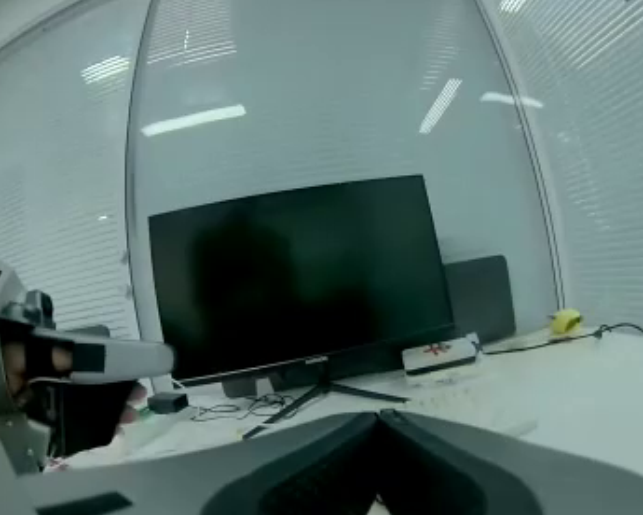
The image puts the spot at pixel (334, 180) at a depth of 0.767 m.
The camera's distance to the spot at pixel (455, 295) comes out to 0.678 m.
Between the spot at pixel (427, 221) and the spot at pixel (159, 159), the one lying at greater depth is the spot at pixel (159, 159).
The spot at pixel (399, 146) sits 0.774 m from the camera.
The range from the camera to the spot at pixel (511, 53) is 0.749 m.
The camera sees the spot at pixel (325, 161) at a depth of 0.773 m.
